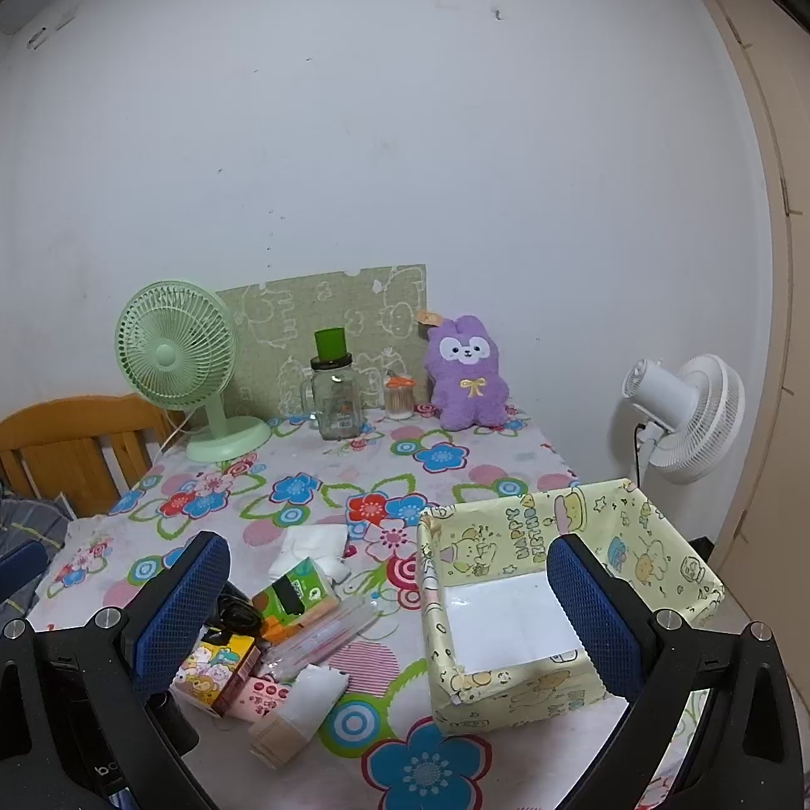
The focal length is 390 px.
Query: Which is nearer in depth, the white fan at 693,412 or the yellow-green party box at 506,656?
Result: the yellow-green party box
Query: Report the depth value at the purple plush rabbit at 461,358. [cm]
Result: 65.1 cm
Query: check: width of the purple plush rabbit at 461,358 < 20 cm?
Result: yep
